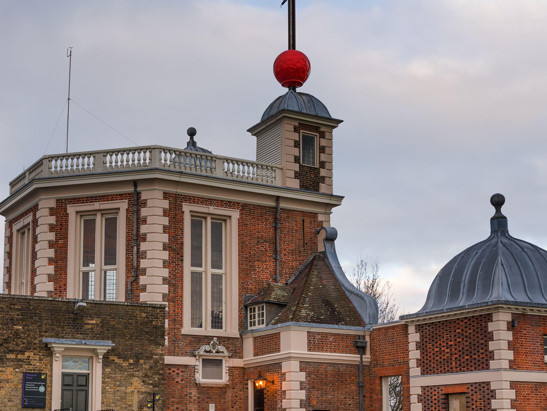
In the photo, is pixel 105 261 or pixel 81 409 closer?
pixel 81 409

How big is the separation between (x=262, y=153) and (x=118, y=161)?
5.65m

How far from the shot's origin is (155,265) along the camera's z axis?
2705 cm

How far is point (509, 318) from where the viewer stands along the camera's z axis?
2245 centimetres

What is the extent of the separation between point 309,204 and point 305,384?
699 cm

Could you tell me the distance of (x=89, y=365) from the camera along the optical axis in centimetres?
2270

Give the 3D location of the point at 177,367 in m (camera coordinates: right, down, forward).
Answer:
(-2.84, 4.78, 26.90)

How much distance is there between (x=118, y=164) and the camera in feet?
92.3

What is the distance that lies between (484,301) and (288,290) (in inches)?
290

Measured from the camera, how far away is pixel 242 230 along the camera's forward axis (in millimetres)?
29000

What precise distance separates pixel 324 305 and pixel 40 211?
362 inches

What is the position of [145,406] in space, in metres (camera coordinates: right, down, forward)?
(-3.27, 5.12, 23.13)

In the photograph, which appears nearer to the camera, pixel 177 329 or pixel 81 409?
pixel 81 409

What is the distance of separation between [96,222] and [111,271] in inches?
64.9

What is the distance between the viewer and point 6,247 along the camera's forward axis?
3119 centimetres

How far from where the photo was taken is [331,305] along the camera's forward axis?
27252 millimetres

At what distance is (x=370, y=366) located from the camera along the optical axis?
2680 cm

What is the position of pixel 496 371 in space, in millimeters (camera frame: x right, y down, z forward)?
(5271, 3941, 22206)

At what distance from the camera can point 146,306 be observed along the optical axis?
23.8 meters

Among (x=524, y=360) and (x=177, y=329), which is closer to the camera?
(x=524, y=360)

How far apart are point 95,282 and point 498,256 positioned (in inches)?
463
